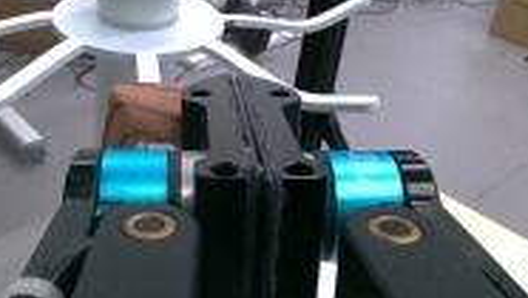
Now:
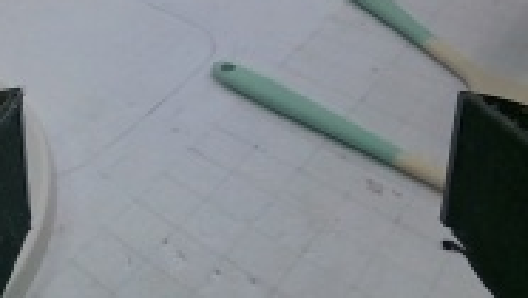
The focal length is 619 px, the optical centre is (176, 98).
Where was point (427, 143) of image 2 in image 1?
out of view
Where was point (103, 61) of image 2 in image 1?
out of view
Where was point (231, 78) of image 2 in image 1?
out of view
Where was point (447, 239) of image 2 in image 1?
out of view
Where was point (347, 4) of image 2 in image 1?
out of view
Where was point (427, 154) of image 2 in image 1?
out of view
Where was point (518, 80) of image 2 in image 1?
out of view
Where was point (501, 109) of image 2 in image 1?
on the gripper
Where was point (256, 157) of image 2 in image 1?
out of view
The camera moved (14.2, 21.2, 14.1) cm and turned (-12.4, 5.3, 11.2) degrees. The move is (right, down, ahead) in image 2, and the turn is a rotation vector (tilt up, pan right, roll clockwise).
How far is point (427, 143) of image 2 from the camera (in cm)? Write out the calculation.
Same point in image 1: out of view, so can't triangulate
Estimated depth: about 28.9 cm
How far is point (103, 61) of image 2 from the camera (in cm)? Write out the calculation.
Same point in image 1: out of view, so can't triangulate
Estimated depth: about 34.5 cm
